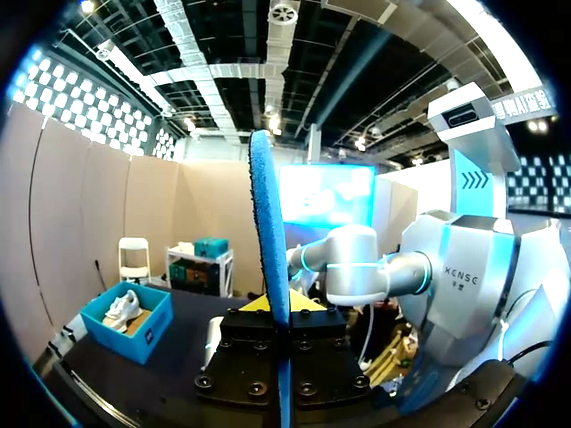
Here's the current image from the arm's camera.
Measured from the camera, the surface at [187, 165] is 8.2 feet away.
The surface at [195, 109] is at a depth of 18.3 feet.
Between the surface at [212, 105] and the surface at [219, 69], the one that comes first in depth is the surface at [219, 69].
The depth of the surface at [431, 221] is 1.4 feet.
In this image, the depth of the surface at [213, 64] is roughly 9.8 feet.
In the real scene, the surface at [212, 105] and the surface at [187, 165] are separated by 12.0 feet, point to point.
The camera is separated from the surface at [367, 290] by 1.2 feet.
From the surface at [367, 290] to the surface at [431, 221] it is 0.9 feet.
